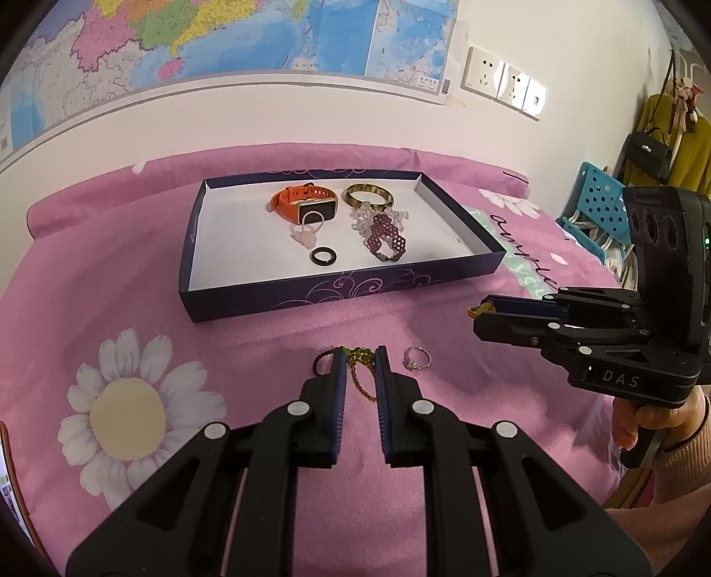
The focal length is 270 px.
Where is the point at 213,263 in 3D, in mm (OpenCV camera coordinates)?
(-125, -20, 212)

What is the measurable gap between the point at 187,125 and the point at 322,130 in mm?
201

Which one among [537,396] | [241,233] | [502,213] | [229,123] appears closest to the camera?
[537,396]

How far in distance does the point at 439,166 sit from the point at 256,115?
31.6 cm

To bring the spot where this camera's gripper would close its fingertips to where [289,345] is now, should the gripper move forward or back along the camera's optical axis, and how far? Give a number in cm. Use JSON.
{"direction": "forward", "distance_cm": 4.5}

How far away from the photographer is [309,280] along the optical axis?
0.18m

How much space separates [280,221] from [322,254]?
6.7 cm

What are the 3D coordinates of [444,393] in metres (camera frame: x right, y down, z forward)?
(0.058, 0.072, 0.168)

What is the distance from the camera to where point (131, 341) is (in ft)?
0.48

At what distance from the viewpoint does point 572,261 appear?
0.34 meters

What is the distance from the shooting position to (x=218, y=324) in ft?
0.58

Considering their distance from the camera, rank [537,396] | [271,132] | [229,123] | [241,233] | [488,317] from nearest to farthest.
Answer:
[488,317] → [537,396] → [241,233] → [229,123] → [271,132]

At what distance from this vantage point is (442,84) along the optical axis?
34.7cm

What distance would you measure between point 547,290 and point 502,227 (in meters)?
0.13

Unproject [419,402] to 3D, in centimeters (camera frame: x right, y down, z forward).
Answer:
(1.9, 3.7, 8.0)

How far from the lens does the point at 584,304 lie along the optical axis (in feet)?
0.45

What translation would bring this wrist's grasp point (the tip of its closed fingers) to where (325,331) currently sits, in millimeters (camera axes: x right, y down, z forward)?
(-23, -3, 59)

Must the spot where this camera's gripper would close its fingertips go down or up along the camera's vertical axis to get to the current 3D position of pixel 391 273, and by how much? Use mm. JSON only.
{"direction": "up", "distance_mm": 45}

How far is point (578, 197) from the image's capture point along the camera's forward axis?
65.4 centimetres

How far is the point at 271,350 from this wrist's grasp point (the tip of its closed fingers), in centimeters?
7.0

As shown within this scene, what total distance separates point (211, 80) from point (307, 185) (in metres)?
0.21

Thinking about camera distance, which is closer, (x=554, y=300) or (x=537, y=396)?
(x=554, y=300)

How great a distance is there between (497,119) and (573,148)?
36.0 centimetres

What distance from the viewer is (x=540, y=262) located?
0.31m

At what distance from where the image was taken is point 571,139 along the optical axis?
50.2 cm

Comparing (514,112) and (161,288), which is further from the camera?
(514,112)

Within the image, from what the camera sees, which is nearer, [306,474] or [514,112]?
[306,474]
